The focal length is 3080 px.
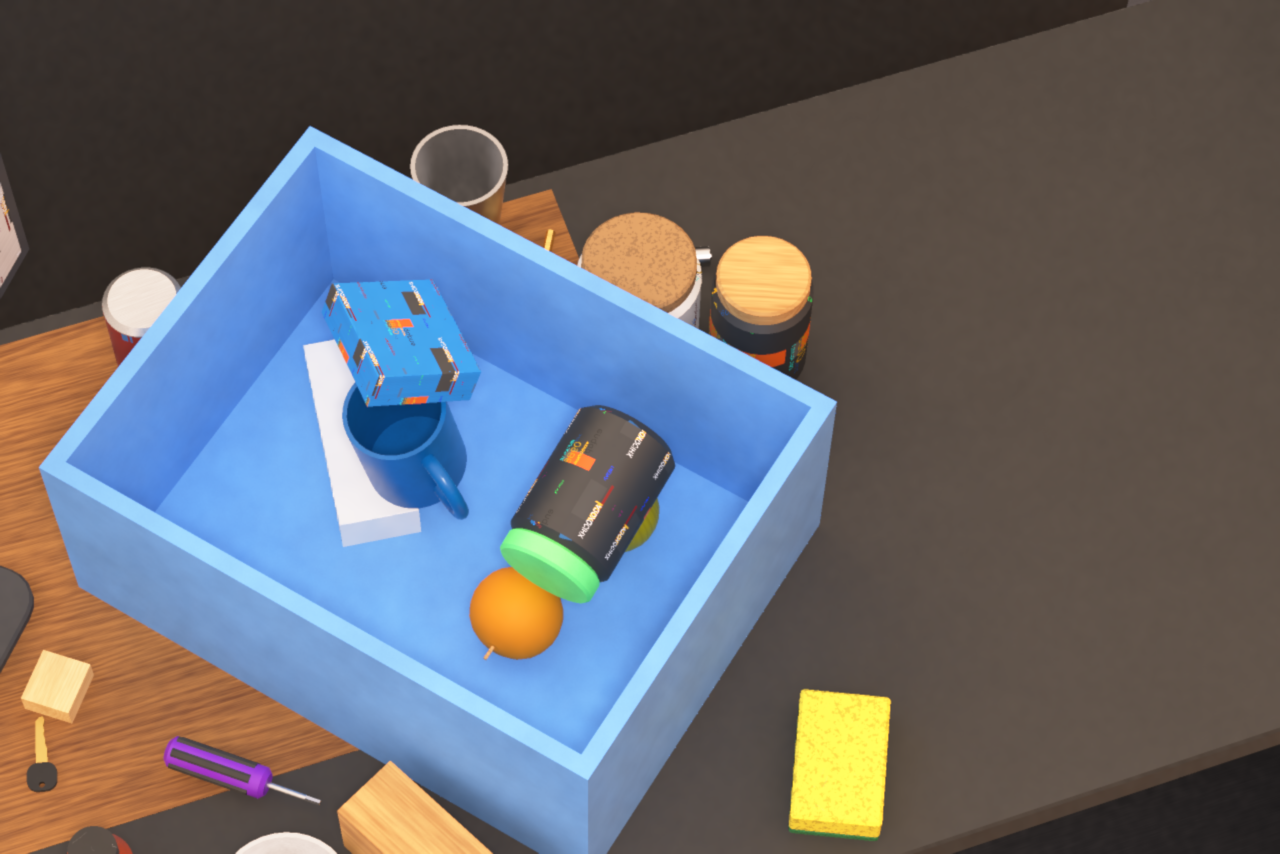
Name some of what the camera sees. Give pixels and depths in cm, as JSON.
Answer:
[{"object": "key", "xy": [42, 764], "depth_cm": 199.7}, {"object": "jar", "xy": [587, 503], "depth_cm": 194.8}]

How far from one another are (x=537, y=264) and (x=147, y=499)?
0.314 meters

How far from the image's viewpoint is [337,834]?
6.497 ft

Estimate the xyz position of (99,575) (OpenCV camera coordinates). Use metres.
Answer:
(-0.354, 0.097, 2.018)

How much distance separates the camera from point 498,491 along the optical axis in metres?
2.097

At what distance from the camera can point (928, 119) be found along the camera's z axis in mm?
2254

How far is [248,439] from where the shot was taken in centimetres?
211.4

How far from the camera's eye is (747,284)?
2.055 metres

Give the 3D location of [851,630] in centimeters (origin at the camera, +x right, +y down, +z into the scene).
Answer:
(14.1, 13.6, 205.5)

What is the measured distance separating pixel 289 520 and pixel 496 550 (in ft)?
0.466

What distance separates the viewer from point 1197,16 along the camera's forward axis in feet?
7.552

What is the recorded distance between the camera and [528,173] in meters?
2.747

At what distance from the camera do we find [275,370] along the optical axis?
2141 millimetres

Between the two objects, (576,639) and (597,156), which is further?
(597,156)

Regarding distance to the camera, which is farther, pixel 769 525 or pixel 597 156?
pixel 597 156

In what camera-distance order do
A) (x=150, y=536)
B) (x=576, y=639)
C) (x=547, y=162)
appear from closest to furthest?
(x=150, y=536)
(x=576, y=639)
(x=547, y=162)

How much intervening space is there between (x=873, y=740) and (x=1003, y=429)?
26.7cm

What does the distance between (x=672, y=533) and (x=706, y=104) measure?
29.87 inches
